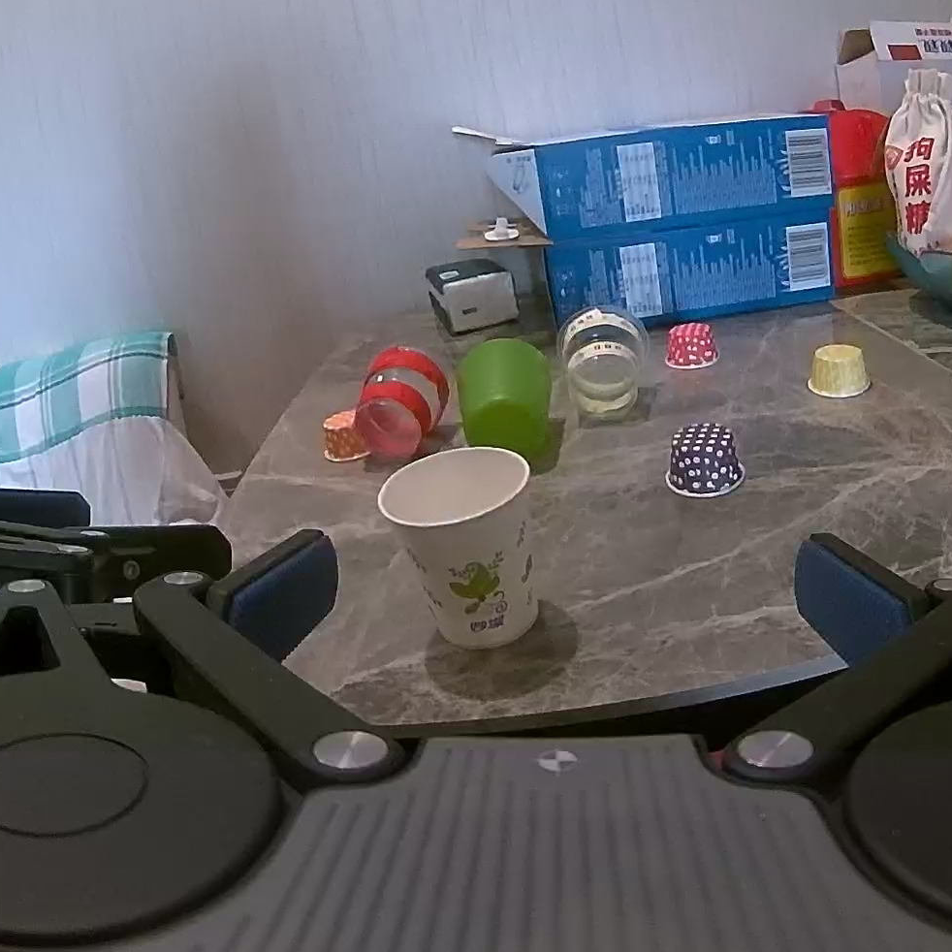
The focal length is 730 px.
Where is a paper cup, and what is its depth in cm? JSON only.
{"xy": [443, 535], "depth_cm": 28.5}
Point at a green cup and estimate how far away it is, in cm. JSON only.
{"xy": [503, 378], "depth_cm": 48.6}
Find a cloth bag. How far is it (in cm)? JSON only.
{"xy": [939, 173], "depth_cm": 57.6}
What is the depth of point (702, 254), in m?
0.71
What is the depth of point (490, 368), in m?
0.50
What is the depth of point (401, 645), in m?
0.32
